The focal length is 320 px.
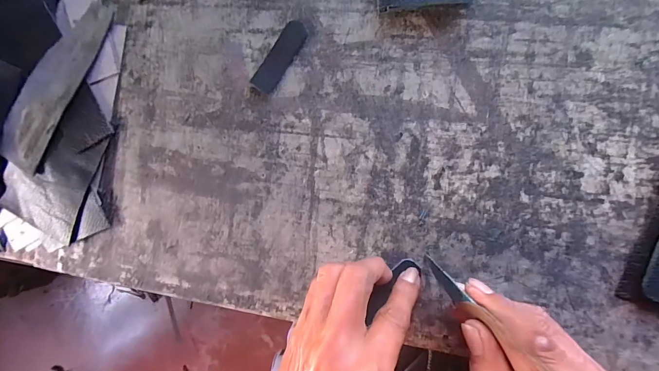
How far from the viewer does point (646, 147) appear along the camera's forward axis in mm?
212

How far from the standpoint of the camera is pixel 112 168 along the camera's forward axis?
27.9 cm

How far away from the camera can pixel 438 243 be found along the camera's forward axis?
0.772 ft

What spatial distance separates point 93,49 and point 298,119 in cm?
18.9

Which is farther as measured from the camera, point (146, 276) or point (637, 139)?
point (146, 276)

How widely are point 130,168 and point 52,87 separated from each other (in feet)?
0.307

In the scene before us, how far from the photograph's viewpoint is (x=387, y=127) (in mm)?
238

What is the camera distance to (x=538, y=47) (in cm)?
22.0

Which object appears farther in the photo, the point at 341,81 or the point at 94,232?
the point at 94,232

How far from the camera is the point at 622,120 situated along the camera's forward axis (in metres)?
0.213

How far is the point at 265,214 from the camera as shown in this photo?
0.257m

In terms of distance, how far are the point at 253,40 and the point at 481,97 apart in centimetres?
17.5

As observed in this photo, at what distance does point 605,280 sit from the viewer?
0.218 metres

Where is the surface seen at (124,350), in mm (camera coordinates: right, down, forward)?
(-845, 682, 1335)

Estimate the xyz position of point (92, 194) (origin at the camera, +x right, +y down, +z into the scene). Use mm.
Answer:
(-205, 7, 279)

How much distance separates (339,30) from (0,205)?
0.347m

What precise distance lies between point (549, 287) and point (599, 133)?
0.360ft

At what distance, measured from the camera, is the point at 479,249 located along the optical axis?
0.758 feet

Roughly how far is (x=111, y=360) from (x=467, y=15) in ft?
5.636

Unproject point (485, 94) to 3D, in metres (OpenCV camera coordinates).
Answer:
(0.109, -0.064, 0.226)

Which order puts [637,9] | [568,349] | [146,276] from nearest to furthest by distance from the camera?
[568,349]
[637,9]
[146,276]

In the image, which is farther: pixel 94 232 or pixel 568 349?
pixel 94 232

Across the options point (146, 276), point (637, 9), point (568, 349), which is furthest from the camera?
point (146, 276)
